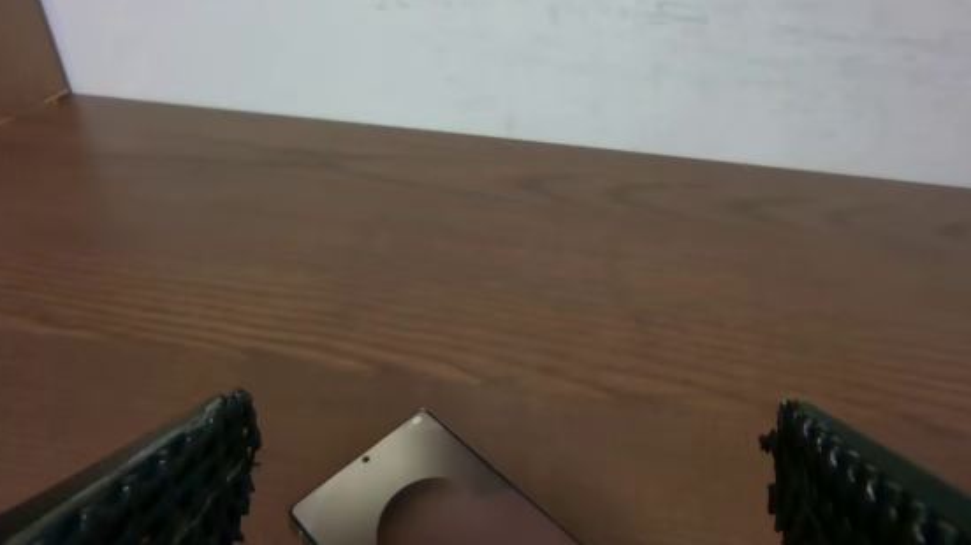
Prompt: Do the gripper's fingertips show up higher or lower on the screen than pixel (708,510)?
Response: The gripper's fingertips are higher in the photo.

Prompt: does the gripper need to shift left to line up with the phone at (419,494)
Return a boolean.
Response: True

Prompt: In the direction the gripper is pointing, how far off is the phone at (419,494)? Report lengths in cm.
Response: Close to 10.2 centimeters.

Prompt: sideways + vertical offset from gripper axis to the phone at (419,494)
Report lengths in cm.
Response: Move 4.6 centimeters to the left and 14.2 centimeters down.

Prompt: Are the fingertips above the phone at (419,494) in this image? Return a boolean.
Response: True.

